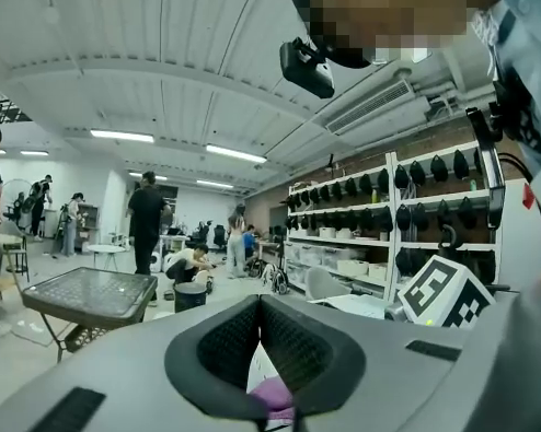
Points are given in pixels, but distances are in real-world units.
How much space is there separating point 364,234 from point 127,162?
6.346 meters

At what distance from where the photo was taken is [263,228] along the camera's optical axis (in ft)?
16.613

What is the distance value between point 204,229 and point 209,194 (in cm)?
111.4

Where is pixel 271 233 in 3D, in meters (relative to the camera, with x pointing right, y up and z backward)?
(0.017, -0.484, -4.542)

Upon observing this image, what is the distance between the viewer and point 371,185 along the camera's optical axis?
2.073 metres

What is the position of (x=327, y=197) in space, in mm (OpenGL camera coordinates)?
(890, 287, -2505)

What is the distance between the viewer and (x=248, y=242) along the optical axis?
4.192m

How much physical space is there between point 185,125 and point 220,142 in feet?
2.947

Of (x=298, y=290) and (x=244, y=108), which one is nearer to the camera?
(x=244, y=108)

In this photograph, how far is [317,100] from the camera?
2.101m

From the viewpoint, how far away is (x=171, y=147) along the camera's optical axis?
126.15 inches

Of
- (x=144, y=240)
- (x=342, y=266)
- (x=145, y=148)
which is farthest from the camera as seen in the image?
(x=145, y=148)

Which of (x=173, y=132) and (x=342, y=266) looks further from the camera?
(x=173, y=132)

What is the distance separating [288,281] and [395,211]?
2.078 m

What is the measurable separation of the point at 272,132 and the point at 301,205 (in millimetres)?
1542

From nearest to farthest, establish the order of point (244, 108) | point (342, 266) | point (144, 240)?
point (144, 240) → point (342, 266) → point (244, 108)

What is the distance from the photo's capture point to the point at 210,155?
3.917 metres

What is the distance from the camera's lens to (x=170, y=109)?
2.223 meters

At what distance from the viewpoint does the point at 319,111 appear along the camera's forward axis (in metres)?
2.314

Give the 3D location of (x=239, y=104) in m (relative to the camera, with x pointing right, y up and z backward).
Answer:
(-0.459, 1.744, -2.259)

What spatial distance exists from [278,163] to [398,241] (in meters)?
3.609

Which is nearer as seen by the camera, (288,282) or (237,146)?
(288,282)

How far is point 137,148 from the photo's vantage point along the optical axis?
3.311 meters
